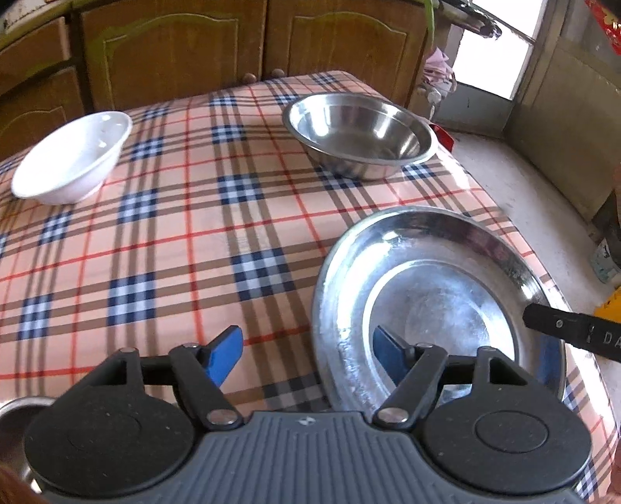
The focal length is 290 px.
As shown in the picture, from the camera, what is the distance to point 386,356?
0.12 meters

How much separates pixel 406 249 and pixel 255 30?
20.43 inches

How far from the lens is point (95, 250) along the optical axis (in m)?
0.20

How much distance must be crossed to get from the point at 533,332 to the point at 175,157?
39.1cm

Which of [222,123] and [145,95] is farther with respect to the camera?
[145,95]

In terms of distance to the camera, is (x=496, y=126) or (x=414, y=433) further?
(x=496, y=126)

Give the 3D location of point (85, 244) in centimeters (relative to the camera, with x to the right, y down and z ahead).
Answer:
(-19.9, -1.8, 20.3)

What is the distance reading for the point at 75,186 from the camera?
194 mm

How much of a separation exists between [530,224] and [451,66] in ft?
2.78

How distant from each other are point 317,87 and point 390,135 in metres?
0.23

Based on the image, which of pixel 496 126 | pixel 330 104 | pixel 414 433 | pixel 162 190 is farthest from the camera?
pixel 496 126

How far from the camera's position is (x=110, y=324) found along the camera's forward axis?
6.59 inches

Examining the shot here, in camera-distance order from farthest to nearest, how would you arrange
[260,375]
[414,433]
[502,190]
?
[502,190] > [260,375] > [414,433]

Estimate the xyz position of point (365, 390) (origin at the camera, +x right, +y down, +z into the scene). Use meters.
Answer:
(0.034, 0.075, 0.159)

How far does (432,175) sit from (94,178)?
36.7 cm

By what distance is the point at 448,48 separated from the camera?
0.93 meters

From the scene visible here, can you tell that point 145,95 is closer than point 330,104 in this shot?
No

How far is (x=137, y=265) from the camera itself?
200 millimetres

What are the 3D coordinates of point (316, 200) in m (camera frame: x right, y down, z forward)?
(0.007, -0.060, 0.266)

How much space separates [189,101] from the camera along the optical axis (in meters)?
0.37

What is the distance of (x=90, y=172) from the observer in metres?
0.20

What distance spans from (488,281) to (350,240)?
5.19 inches

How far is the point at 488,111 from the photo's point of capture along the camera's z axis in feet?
4.83
